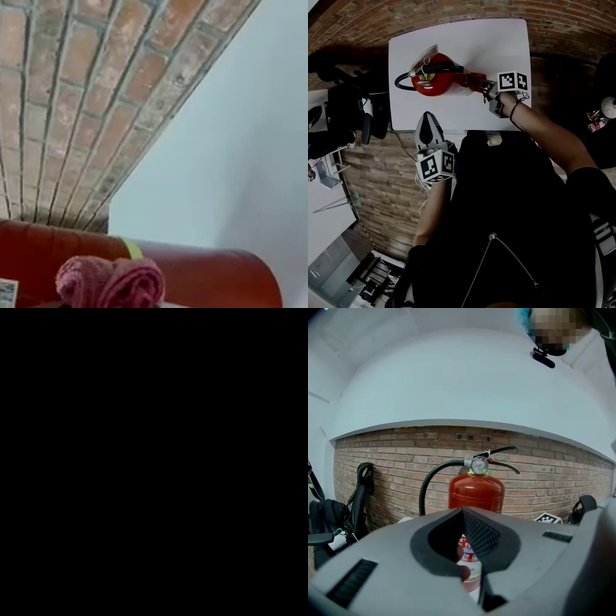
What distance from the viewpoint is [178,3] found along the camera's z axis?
12.47 inches

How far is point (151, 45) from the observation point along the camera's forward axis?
1.202ft

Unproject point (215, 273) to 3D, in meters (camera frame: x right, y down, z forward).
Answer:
(0.054, 0.095, 0.171)

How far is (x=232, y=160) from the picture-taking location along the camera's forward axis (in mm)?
304

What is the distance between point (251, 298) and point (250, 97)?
24.0 cm

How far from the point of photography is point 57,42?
0.340m

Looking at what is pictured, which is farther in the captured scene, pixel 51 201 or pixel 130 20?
pixel 51 201

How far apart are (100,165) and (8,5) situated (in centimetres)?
43.0

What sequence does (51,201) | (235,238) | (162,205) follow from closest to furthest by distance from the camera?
(235,238)
(162,205)
(51,201)

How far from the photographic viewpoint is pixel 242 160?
28.7cm

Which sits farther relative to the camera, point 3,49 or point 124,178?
point 124,178

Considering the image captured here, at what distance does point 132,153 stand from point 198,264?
0.425 meters

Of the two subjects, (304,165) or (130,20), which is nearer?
(304,165)

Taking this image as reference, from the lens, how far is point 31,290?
9.7cm

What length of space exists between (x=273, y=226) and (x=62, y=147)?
0.483 m

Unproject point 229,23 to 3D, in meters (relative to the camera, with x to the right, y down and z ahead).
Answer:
(0.122, -0.206, 0.343)

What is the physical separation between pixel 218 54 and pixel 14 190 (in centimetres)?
72.5

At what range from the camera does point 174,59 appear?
389 mm

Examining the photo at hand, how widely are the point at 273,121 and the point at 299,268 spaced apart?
160mm

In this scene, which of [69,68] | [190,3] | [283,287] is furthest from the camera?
[69,68]

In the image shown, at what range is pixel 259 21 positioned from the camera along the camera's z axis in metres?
0.312

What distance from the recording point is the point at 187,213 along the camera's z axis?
1.172ft

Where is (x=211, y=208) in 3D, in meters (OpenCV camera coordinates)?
(0.082, 0.075, 0.314)
